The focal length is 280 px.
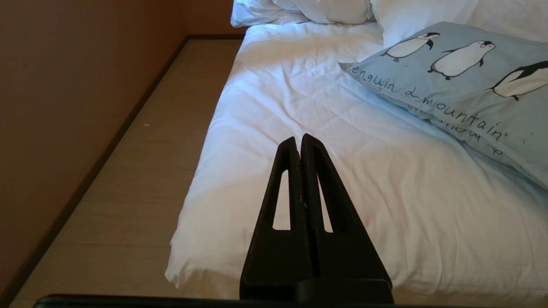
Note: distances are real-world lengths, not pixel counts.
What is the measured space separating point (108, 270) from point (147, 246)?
157 mm

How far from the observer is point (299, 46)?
3.056ft

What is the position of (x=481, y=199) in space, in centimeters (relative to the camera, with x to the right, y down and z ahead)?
(36.0, 7.4, 46.8)

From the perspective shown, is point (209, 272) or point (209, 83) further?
point (209, 83)

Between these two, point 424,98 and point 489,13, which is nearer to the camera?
point 424,98

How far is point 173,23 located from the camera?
2.173 metres

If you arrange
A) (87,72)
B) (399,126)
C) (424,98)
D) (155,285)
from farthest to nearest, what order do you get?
(87,72) → (155,285) → (399,126) → (424,98)

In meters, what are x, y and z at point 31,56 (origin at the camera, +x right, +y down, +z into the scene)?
(-0.904, -0.372, 1.014)

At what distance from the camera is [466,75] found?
0.524 metres

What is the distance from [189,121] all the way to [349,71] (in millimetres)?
1167

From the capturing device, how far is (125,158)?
4.634 ft

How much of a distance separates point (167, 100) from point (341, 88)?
4.547ft

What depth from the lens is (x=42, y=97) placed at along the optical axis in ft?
3.481

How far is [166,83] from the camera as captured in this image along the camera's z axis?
6.412 ft

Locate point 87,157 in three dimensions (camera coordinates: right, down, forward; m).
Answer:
(-0.888, 0.006, 1.296)

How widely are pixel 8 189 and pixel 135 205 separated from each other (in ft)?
1.376

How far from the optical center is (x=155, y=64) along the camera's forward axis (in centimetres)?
191.9

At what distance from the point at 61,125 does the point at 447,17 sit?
147.8 centimetres

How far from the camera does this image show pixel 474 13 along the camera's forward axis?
794 mm

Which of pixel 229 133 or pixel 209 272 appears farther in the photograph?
pixel 229 133

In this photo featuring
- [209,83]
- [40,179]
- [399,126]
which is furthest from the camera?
[209,83]

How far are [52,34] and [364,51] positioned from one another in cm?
121.8

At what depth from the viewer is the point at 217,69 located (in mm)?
2079
